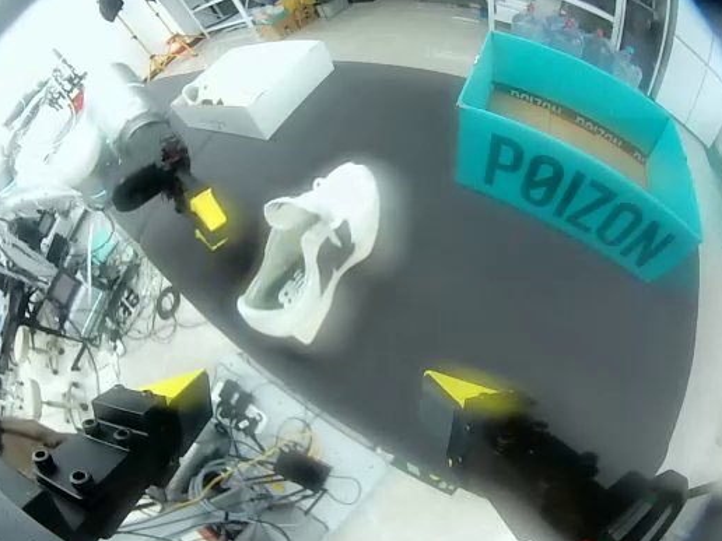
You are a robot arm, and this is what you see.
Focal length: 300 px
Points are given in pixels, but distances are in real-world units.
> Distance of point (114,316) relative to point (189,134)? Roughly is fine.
Around 154 cm
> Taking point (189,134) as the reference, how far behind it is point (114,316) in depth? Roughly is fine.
Around 75 cm
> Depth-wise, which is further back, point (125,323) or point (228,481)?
Point (125,323)
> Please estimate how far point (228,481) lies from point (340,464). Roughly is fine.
Around 43 cm
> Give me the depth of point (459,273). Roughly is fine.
Around 40 cm
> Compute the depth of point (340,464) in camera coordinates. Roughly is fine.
Around 89 cm
